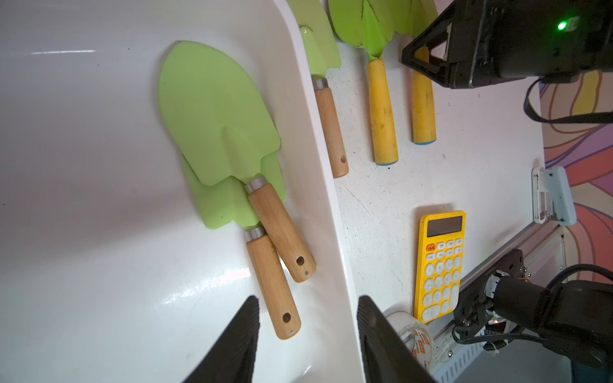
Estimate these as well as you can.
Prompt: Judging by the camera image, is 'the gripper is not to the right of the calculator at 441,228' true or false?
Response: true

Prompt: If this photo were rotated 180 degrees, which would then sit nearer the bottom edge, the shovel at 362,20 or the yellow handle at 382,116?
Response: the shovel

Prompt: Using the usual image convention with the origin at the top-left corner, which has a smaller row index: the shovel at 362,20 or the yellow handle at 382,116?
Response: the shovel

Prompt: With pixel columns counted from the left edge, is the centre column minus the calculator at 441,228's column negative or positive?
Response: negative

